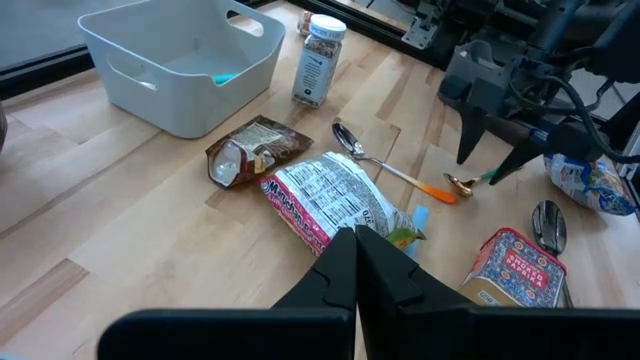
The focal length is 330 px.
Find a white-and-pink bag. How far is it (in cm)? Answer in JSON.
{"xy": [335, 200], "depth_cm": 26.6}
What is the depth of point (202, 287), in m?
0.242
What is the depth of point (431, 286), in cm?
6.6
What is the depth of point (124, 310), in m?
0.219
